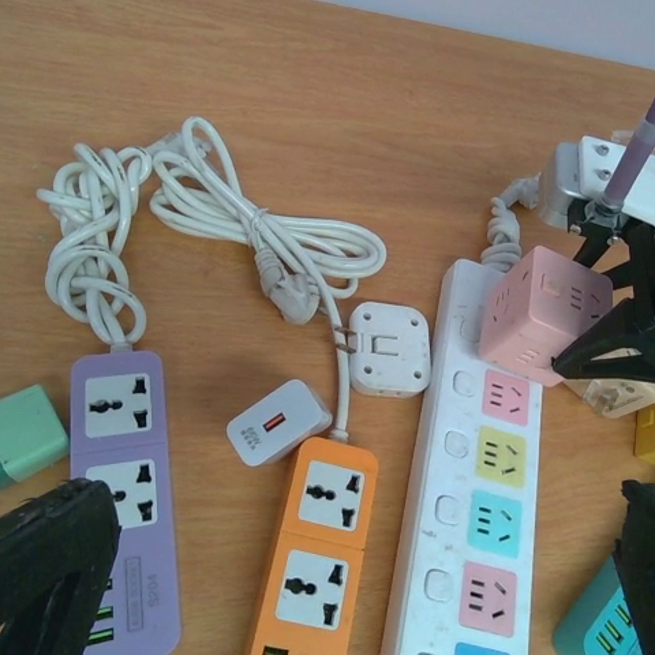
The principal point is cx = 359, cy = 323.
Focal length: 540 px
Operator: Report x, y, z in mm for the green charger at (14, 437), relative to the camera, with axes x right, y down, z forward.
Robot: (-181, 59, 277)
Operator: Tell me the x, y and z of the white square adapter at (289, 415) as seen from the camera, in mm, with x right, y down, z forward.
Robot: (-38, 50, 290)
